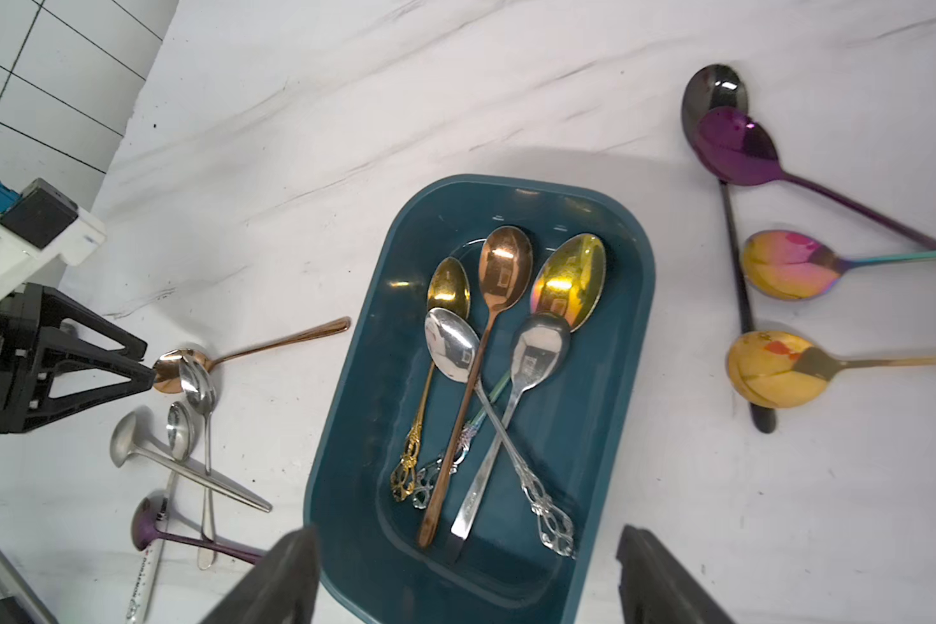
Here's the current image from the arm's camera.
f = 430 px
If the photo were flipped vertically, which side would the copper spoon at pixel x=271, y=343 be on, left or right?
left
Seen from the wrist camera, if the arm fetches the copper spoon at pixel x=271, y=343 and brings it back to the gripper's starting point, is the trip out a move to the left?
yes
